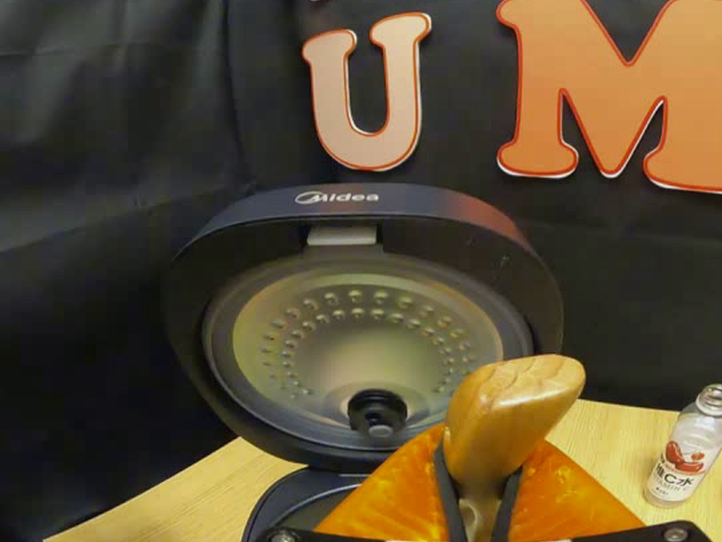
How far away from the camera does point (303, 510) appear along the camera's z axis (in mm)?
270

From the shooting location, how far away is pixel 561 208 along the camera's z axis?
1.839 ft

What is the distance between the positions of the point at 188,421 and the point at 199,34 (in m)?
1.027

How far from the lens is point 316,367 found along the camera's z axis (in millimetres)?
250

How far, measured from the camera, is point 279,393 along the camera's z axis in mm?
266

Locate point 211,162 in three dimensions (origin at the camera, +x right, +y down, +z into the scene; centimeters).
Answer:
(-36.7, -27.6, 93.6)

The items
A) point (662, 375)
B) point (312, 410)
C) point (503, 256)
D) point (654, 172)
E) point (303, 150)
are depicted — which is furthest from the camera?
point (303, 150)

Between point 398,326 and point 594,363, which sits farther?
point 594,363

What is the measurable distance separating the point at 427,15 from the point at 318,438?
2.231ft

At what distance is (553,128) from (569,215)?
5.79 inches

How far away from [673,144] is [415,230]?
0.486m

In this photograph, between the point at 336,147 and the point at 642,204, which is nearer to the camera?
the point at 642,204

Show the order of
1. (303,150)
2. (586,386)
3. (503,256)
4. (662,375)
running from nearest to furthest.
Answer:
(503,256) → (662,375) → (586,386) → (303,150)

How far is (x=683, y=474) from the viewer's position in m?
0.300

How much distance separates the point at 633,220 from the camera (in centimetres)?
49.6

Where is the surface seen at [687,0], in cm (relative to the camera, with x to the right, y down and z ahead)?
(40.6, -41.4, 32.4)

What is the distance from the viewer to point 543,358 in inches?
4.17

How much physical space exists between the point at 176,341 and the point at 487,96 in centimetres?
56.1

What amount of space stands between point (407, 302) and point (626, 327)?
517mm

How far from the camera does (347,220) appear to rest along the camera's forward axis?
167 millimetres

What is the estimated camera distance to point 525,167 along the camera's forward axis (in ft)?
1.867

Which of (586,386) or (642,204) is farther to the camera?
(586,386)

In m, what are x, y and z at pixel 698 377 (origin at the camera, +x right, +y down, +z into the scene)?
(0.514, 0.210, 0.495)
